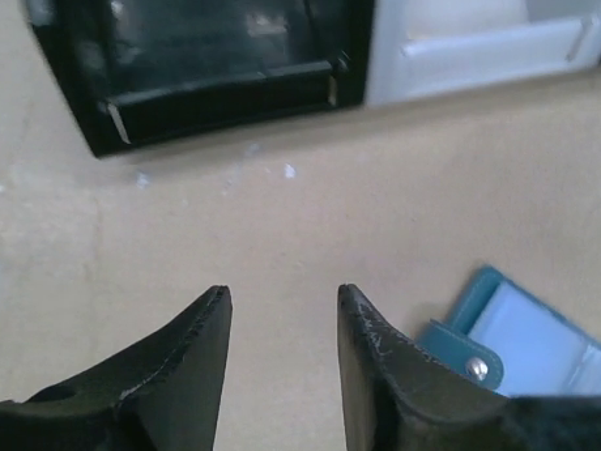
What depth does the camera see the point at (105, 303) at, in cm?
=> 24.3 cm
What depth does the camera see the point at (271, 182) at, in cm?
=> 25.3 cm
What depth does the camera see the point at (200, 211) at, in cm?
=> 24.8 cm
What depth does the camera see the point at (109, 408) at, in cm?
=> 6.3 cm
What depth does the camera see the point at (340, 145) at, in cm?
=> 25.7 cm
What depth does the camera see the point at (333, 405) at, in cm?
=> 26.2 cm
